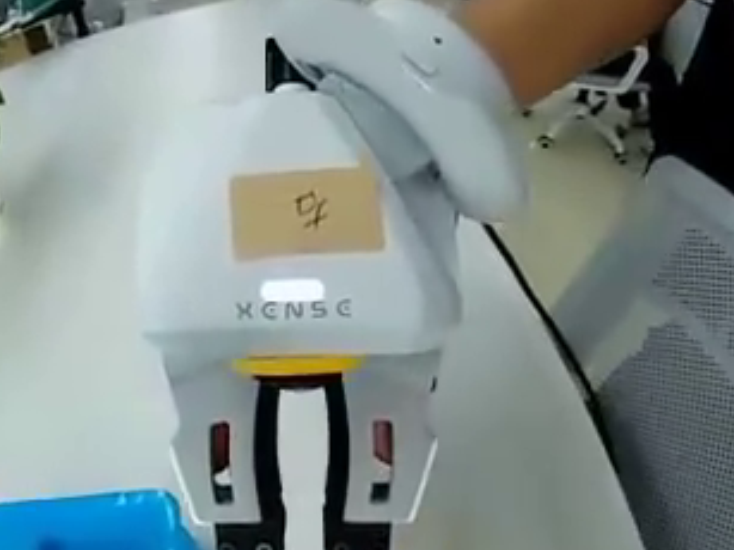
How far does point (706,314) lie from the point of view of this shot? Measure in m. 0.278 metres.
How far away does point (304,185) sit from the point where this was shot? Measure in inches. Depth: 3.3 inches.
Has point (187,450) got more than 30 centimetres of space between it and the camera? No.
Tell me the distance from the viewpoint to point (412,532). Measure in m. Point (412,532) sits about 0.256 metres away.
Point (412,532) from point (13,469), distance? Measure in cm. About 27.7 centimetres, straight-line.
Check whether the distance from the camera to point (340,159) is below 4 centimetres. No.
